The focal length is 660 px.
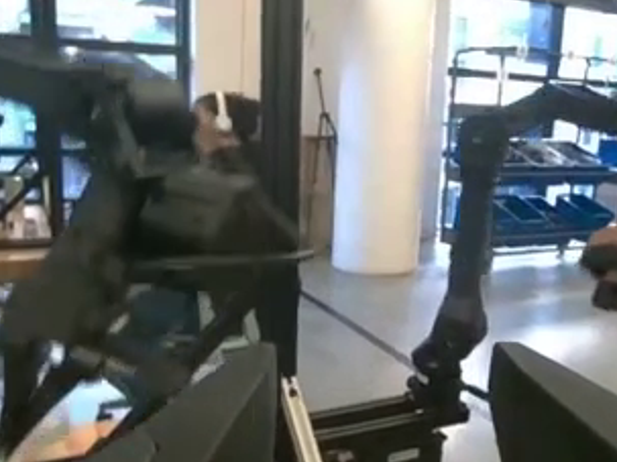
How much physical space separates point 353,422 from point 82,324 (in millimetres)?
523

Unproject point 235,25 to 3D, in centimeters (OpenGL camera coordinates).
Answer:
(-51.8, 146.2, -478.3)

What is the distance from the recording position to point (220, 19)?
475.4 centimetres

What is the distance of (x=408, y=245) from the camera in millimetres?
5031

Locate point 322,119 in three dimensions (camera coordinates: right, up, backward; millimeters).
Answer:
(116, 869, -5194)

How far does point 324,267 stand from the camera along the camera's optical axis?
5.26 meters

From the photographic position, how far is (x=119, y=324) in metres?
0.42

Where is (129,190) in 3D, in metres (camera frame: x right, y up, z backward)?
(-0.114, 0.026, -0.427)

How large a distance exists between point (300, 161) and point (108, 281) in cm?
35.0

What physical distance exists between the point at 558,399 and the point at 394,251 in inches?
195.13

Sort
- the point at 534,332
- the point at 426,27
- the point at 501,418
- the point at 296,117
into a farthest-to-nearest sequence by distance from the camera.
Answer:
the point at 426,27 → the point at 534,332 → the point at 296,117 → the point at 501,418

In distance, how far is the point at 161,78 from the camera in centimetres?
45.8

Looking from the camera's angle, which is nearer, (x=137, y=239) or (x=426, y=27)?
(x=137, y=239)

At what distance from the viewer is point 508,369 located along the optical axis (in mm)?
97

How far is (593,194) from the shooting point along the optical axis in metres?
5.43

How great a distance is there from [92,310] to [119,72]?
6.11 inches

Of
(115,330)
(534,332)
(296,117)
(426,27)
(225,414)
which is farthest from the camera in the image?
(426,27)

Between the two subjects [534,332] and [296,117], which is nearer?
[296,117]

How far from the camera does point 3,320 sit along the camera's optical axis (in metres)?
0.42

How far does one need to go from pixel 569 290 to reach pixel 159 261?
4831 mm

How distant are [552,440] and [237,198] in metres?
0.35

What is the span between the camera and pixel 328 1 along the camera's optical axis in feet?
16.29
